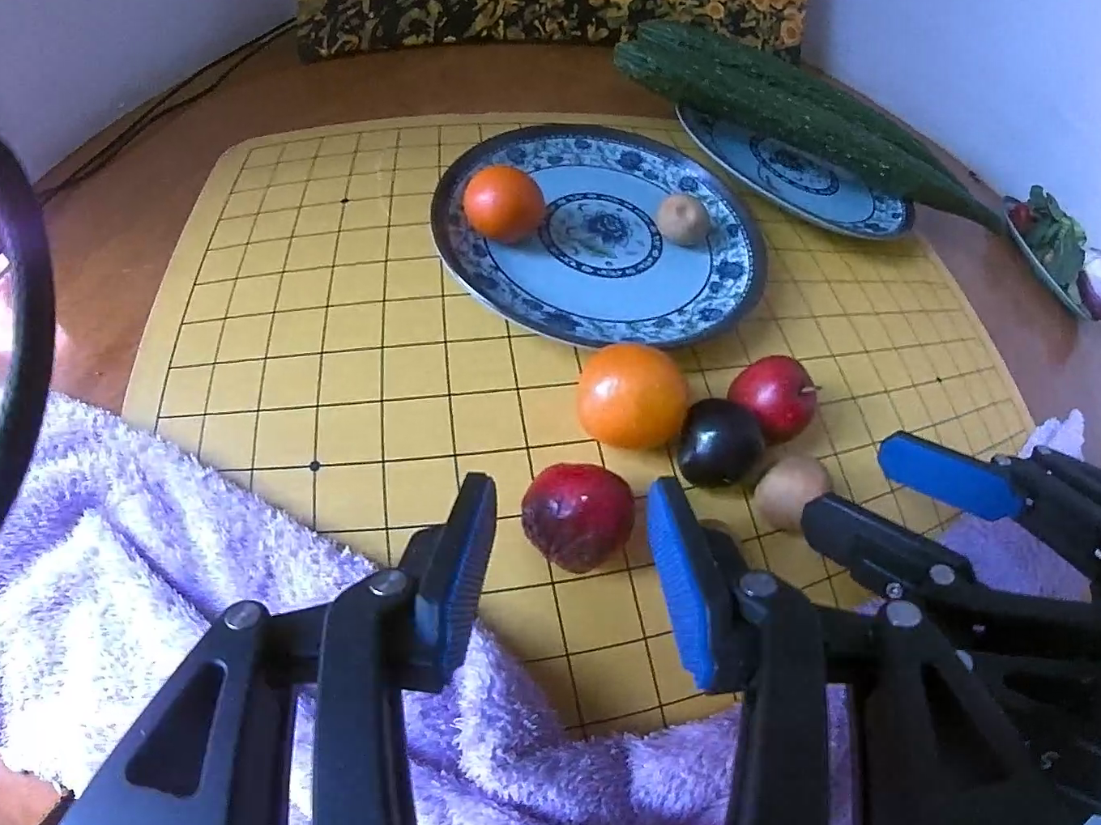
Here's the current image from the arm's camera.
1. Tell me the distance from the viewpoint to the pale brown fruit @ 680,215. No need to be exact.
0.20 m.
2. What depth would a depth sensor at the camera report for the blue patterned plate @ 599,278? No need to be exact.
0.20 m.
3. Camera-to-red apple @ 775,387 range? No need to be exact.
0.15 m.
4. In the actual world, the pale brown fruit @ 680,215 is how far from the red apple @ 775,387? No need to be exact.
0.09 m.
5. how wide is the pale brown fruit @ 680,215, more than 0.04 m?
No.
